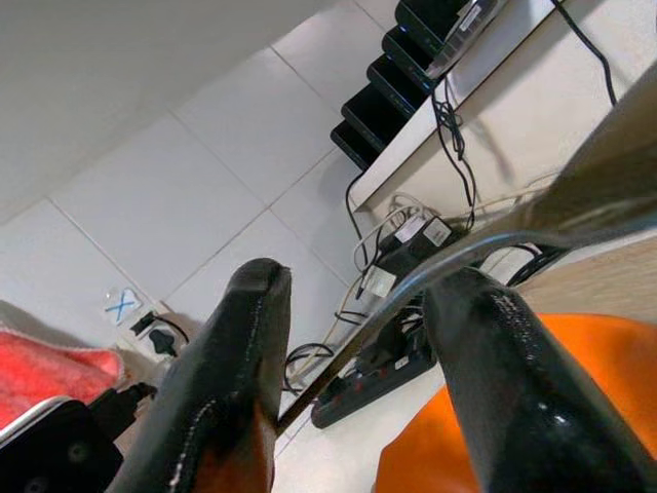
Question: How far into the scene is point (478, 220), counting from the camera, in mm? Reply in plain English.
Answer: I'd estimate 687 mm.

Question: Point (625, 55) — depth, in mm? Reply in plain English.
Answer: Point (625, 55) sits about 386 mm away.

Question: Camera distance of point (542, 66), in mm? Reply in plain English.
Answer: Point (542, 66) sits about 448 mm away.

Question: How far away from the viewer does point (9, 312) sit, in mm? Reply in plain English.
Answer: About 720 mm.

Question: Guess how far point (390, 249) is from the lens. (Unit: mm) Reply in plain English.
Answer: Maybe 732 mm.

